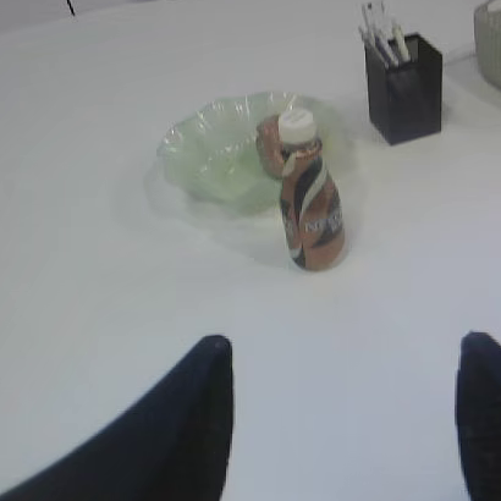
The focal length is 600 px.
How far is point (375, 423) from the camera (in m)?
0.47
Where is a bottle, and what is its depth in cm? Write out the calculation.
Location: (312, 214)
Edges: (282, 193), (333, 184)
Apparent size = sqrt((333 - 282)^2 + (193 - 184)^2) = 52 px
Real size ≈ 4.8 cm
Depth = focal length * real size / apparent size = 600 * 4.8 / 52 = 55.4 cm
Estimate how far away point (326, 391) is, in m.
0.49
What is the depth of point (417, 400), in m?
0.48
